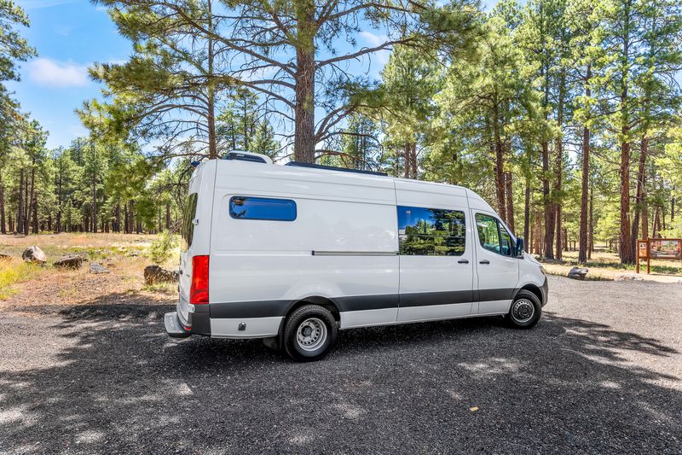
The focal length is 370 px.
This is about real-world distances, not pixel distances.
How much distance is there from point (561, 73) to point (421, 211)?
71.8 ft

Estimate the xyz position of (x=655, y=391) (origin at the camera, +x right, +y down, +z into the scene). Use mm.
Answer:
(3558, 1849, 4176)

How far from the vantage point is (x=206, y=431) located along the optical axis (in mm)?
3248

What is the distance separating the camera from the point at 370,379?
4.48m

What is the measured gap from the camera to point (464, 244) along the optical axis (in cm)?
630

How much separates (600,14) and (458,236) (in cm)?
2057

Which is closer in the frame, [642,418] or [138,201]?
[642,418]

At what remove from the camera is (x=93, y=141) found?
9500mm

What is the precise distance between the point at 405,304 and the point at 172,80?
6.82m

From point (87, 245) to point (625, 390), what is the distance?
102 ft

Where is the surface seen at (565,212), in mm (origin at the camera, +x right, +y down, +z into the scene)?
(25560, -1746, 42062)

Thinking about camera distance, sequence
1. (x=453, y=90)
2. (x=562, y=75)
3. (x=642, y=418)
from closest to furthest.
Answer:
(x=642, y=418) → (x=453, y=90) → (x=562, y=75)

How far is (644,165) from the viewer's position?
22625mm

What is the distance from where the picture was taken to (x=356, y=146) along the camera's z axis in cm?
1144

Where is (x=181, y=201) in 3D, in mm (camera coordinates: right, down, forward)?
(-4990, -798, 11539)

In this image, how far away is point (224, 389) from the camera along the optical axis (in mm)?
4172

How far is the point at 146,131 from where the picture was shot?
9.95 m

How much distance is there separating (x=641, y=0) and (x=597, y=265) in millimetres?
13457

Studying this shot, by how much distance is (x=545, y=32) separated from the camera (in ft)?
74.2

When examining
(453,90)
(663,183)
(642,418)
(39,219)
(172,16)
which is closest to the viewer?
(642,418)

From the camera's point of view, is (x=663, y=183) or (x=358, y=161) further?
(x=663, y=183)

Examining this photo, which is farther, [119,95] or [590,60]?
[590,60]

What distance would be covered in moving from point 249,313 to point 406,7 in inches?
310
